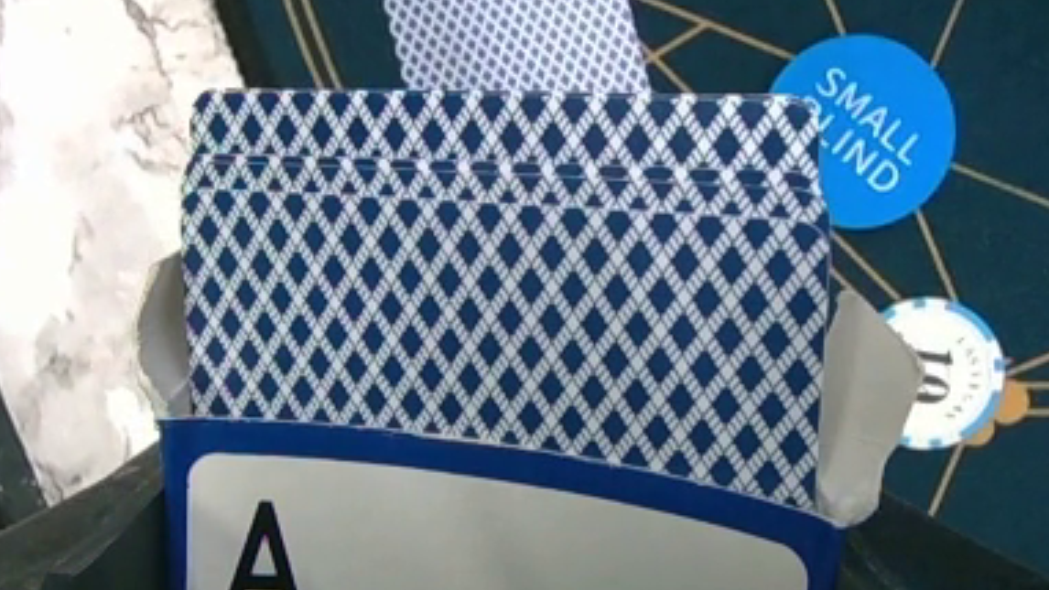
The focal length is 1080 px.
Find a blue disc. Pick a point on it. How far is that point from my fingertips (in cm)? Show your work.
Where the fingertips would meet: at (499, 418), depth: about 14.9 cm
Blue disc: at (882, 102), depth: about 27.8 cm
Forward = object depth - fingertip depth = 27.8 - 14.9 = 12.9 cm
Right of the fingertips: about 9.4 cm
Down from the fingertips: about -6.4 cm
Total distance = sqrt(forward^2 + right^2 + down^2) = sqrt(12.9^2 + 9.4^2 + (-6.4)^2) = 17.2 cm
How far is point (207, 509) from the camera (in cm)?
10.3
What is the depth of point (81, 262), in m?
0.301
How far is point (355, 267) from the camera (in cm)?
10.0
